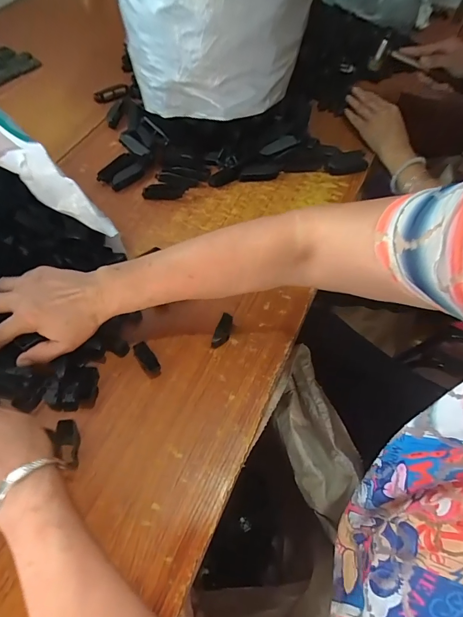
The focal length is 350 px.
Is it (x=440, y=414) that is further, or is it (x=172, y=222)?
(x=172, y=222)

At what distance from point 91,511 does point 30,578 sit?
95mm

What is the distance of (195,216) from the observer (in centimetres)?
58.9

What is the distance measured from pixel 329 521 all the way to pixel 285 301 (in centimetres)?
31.9

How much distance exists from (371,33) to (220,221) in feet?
2.276

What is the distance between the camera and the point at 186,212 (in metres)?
0.597

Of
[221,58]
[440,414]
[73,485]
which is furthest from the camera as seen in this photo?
[221,58]

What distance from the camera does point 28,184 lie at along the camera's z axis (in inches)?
15.79

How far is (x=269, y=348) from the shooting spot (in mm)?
457

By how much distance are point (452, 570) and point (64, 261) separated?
1.617ft

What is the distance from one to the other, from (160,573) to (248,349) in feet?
0.874

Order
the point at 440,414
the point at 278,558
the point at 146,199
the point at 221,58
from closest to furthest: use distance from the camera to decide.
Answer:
the point at 440,414 < the point at 221,58 < the point at 146,199 < the point at 278,558

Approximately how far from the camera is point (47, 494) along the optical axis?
0.273 metres

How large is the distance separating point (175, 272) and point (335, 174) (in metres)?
0.415

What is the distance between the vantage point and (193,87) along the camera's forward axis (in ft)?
1.809

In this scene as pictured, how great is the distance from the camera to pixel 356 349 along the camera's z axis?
58.3cm

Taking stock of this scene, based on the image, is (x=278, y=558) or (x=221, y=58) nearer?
(x=221, y=58)

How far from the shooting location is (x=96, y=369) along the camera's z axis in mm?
409

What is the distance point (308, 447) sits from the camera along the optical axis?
52.8 centimetres

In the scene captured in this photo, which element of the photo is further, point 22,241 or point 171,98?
point 171,98

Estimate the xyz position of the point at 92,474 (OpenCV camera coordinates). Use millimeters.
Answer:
(-149, 179, 345)

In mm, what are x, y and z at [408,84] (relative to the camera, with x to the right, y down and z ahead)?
(366, -458, 833)

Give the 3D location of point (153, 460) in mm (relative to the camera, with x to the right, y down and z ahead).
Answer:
(-86, 169, 359)
